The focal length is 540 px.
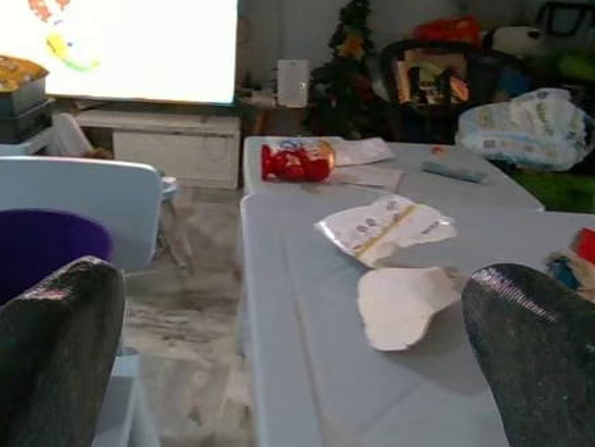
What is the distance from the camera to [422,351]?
341mm

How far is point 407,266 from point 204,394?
1.002 metres

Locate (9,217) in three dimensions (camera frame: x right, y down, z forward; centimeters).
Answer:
(-44.5, -1.0, 80.4)

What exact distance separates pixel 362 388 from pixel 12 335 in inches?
10.22

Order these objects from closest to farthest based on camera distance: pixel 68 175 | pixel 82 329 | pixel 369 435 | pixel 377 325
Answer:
pixel 82 329, pixel 369 435, pixel 377 325, pixel 68 175

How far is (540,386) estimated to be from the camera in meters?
0.082

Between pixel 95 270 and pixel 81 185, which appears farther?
pixel 81 185

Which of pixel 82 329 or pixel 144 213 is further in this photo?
pixel 144 213

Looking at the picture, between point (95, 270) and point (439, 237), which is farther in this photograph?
point (439, 237)

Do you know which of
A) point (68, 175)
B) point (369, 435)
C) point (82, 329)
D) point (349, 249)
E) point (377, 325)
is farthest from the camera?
point (68, 175)

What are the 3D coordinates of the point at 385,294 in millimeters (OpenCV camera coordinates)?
(58, 47, 364)

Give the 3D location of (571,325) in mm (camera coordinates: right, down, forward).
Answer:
(37, 14, 76)

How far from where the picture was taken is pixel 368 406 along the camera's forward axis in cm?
28.8

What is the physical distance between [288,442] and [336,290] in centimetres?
14.7

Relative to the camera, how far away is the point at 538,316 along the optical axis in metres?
0.082

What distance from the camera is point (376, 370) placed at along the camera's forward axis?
0.317 m

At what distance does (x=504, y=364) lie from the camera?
9.3cm

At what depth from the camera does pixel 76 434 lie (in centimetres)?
7.6

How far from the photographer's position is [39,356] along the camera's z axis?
0.063 metres

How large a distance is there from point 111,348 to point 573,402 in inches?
2.88

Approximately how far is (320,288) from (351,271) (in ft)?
0.130

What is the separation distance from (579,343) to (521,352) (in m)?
0.014

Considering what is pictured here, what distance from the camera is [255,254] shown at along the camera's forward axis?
438 millimetres
